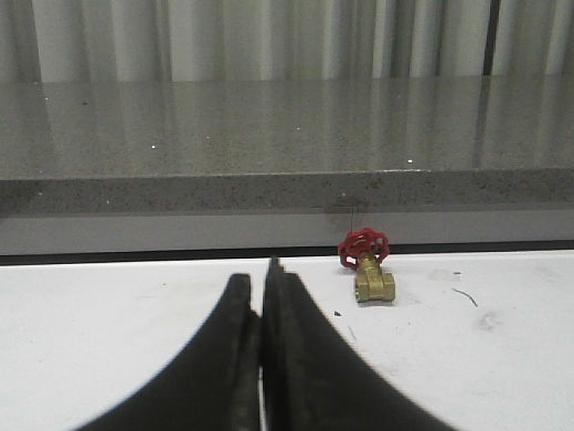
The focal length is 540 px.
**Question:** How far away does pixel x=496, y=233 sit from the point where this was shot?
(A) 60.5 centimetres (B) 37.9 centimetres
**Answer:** (A) 60.5 centimetres

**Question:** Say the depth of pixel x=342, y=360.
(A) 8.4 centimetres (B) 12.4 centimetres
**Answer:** (A) 8.4 centimetres

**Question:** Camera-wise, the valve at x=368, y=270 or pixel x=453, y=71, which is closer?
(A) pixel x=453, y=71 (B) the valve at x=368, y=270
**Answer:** (B) the valve at x=368, y=270

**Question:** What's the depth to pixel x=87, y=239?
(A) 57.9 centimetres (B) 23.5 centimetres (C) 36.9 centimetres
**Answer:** (A) 57.9 centimetres

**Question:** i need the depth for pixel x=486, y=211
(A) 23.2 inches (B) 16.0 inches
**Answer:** (A) 23.2 inches

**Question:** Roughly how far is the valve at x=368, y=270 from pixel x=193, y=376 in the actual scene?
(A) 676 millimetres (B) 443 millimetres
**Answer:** (B) 443 millimetres

